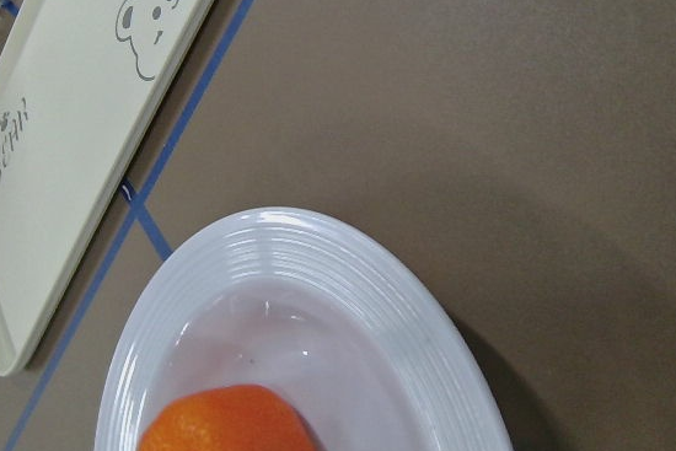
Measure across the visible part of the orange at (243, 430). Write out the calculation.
Real size ≈ 5.8 cm
Endpoints: (146, 430), (305, 430)
Size in pixels = 305 − 146 = 159 px
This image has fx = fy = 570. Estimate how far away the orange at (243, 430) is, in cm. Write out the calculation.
Distance = focal length × real size / size in pixels = 570 × 5.8 / 159 = 20.8 cm
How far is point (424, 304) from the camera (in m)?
0.182
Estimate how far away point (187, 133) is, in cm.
34.1
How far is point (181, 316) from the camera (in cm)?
26.2
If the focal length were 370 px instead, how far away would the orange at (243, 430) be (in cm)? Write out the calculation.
Distance = focal length × real size / size in pixels = 370 × 5.8 / 159 = 13.5 cm
